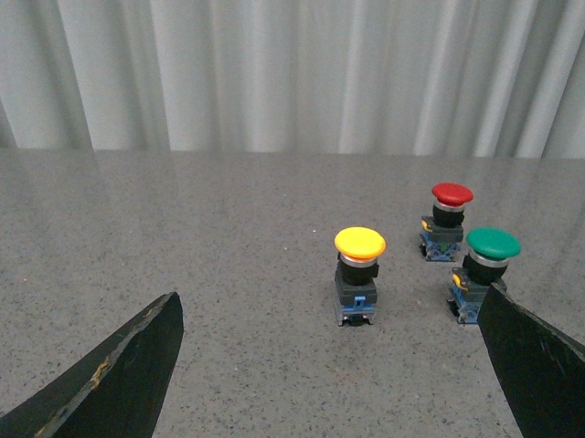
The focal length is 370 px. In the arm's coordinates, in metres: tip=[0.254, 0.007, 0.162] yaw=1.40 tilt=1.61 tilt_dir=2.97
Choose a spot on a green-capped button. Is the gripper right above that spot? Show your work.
Green-capped button: at (494, 244)
Going straight down, the gripper lands: below the image
Gap right in the image ≈ 0.143 m
Gap up in the image ≈ 0.153 m
Image right, in the arm's axes = (cos(yaw), sin(yaw)) = (cos(1.40), sin(1.40)) = (0.170, 0.985)
Image up, in the arm's axes = (-sin(yaw), cos(yaw)) = (-0.985, 0.170)
Move = gap right · image right + gap up · image up = 0.143 · (0.170, 0.985) + 0.153 · (-0.985, 0.170) = (-0.126, 0.167) m
Target = tip + move = (0.254, 0.007) + (-0.126, 0.167) = (0.128, 0.174) m
Length of the move = √((-0.126)² + 0.167²) = 0.209 m
Lined up (within 0.02 m)? 0.209 ≥ 0.02, so no
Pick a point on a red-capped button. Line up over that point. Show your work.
Red-capped button: at (453, 195)
Going straight down, the gripper lands: below the image
Gap right in the image ≈ 0.148 m
Gap up in the image ≈ 0.242 m
Image right, in the arm's axes = (cos(yaw), sin(yaw)) = (cos(1.40), sin(1.40)) = (0.170, 0.985)
Image up, in the arm's axes = (-sin(yaw), cos(yaw)) = (-0.985, 0.170)
Move = gap right · image right + gap up · image up = 0.148 · (0.170, 0.985) + 0.242 · (-0.985, 0.170) = (-0.213, 0.187) m
Target = tip + move = (0.254, 0.007) + (-0.213, 0.187) = (0.041, 0.194) m
Length of the move = √((-0.213)² + 0.187²) = 0.283 m
Already lined up (within 0.02 m)? 0.283 ≥ 0.02, so no
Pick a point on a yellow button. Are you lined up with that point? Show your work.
Yellow button: at (356, 242)
Going straight down, the gripper lands: below the image
Gap right in the image ≈ 0.042 m
Gap up in the image ≈ 0.157 m
Image right, in the arm's axes = (cos(yaw), sin(yaw)) = (cos(1.40), sin(1.40)) = (0.170, 0.985)
Image up, in the arm's axes = (-sin(yaw), cos(yaw)) = (-0.985, 0.170)
Move = gap right · image right + gap up · image up = 0.042 · (0.170, 0.985) + 0.157 · (-0.985, 0.170) = (-0.148, 0.068) m
Target = tip + move = (0.254, 0.007) + (-0.148, 0.068) = (0.106, 0.075) m
Length of the move = √((-0.148)² + 0.068²) = 0.163 m
Lined up (within 0.02 m)? 0.163 ≥ 0.02, so no
